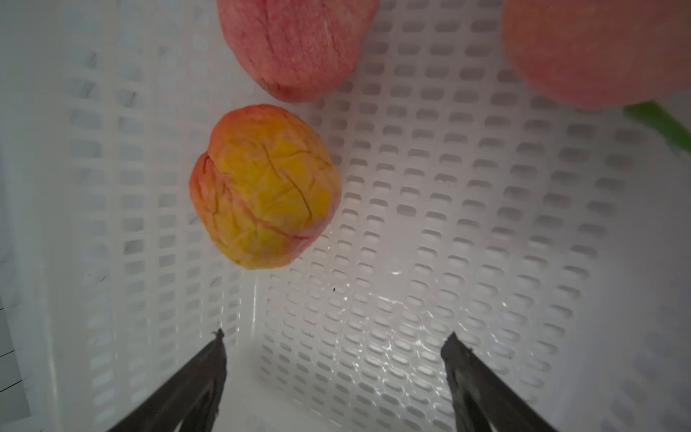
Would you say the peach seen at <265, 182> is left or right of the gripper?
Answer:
Left.
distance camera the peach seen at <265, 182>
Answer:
3.8 inches.
